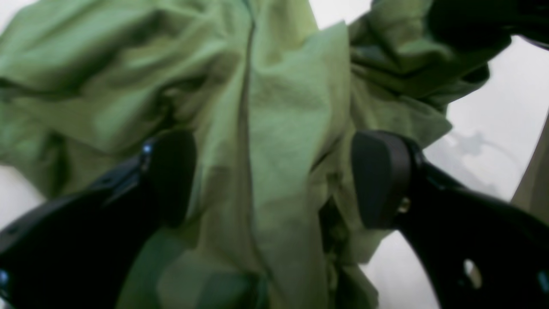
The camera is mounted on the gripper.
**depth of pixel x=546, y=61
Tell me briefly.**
28.4 cm.

